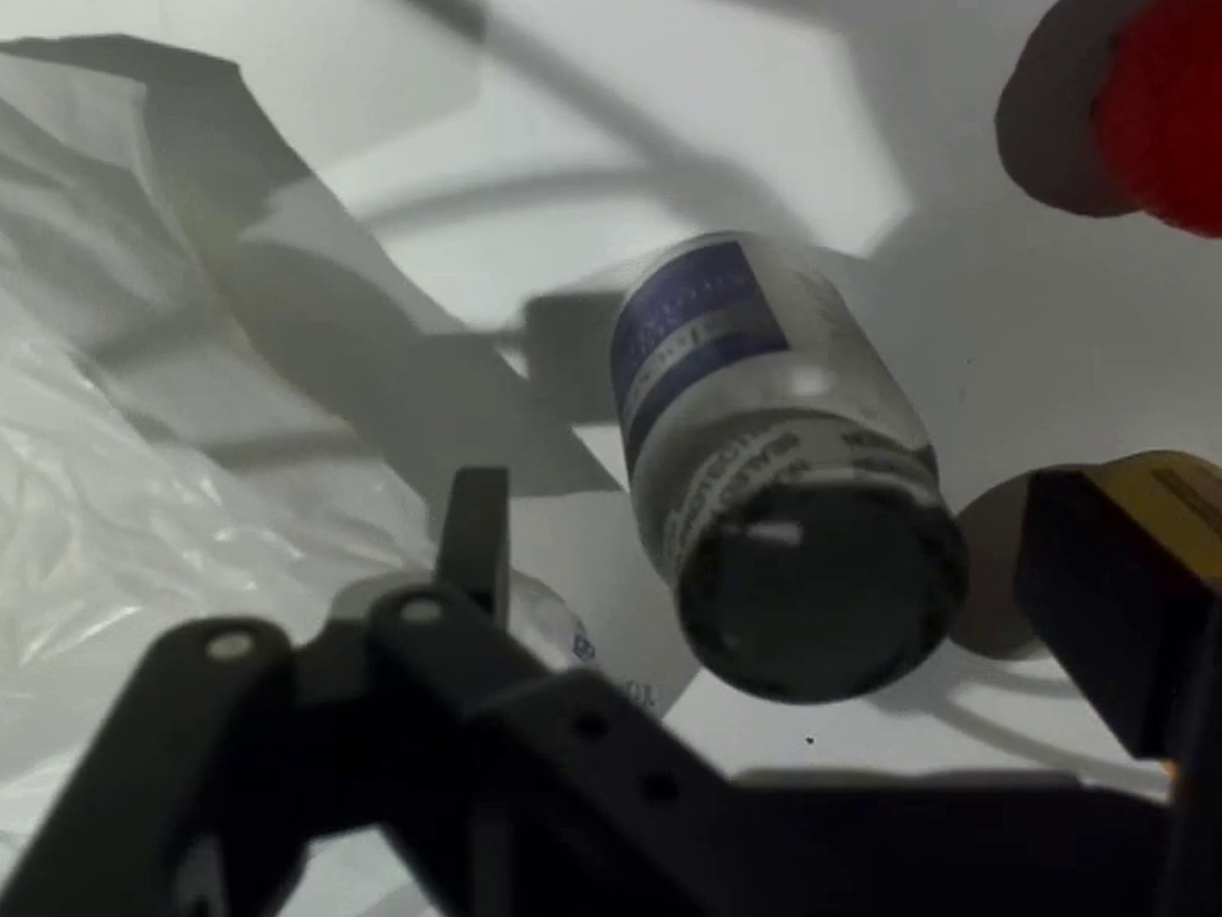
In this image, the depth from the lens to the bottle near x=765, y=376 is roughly 17 centimeters.
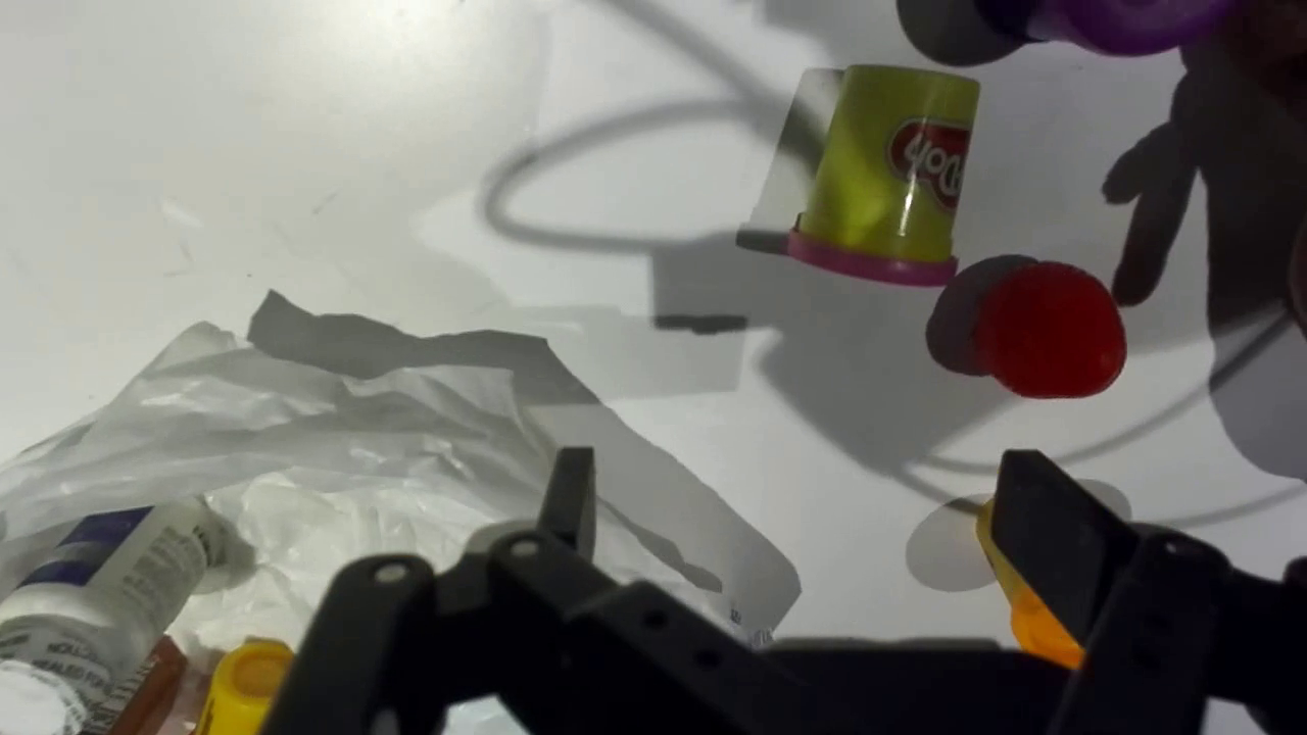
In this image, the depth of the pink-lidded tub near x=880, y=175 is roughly 21 centimeters.
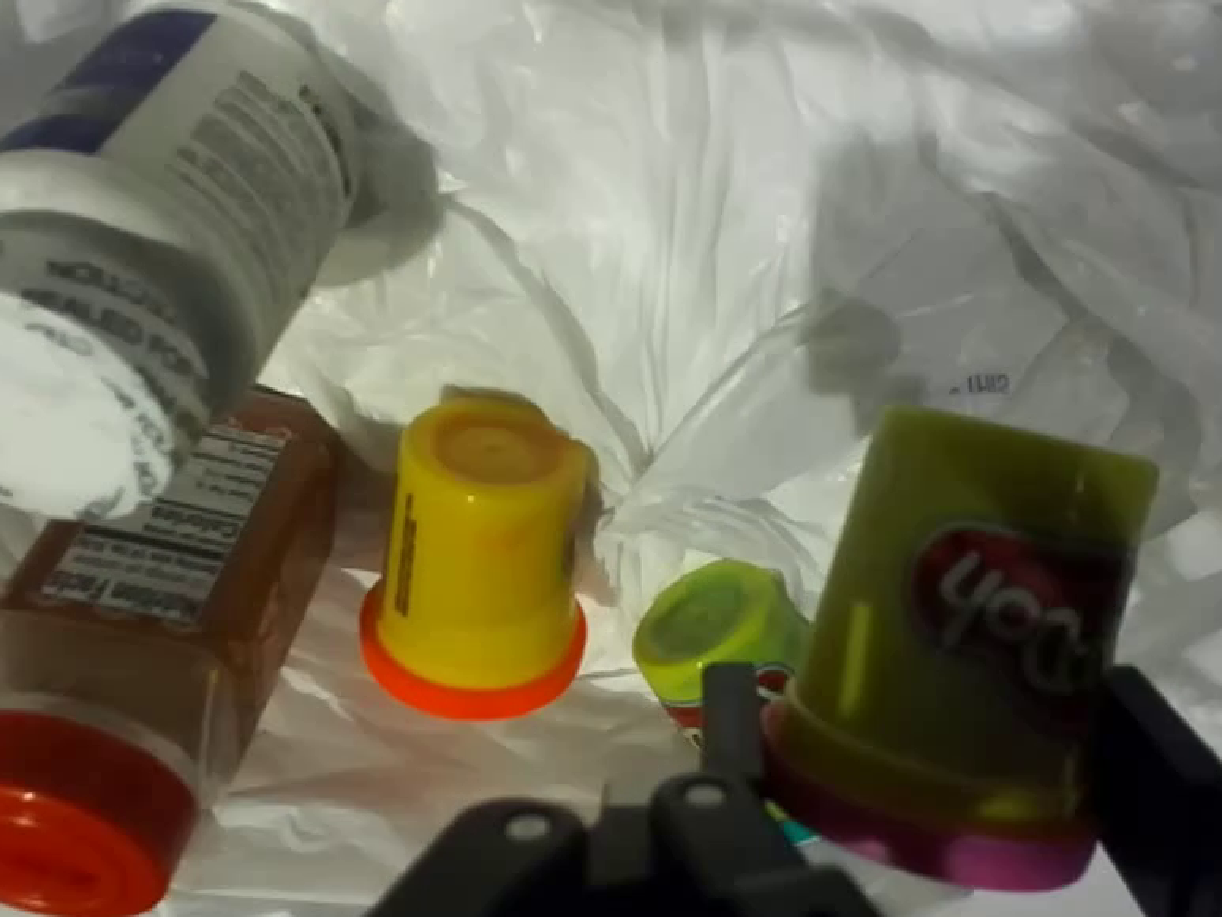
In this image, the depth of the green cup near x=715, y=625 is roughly 26 centimeters.
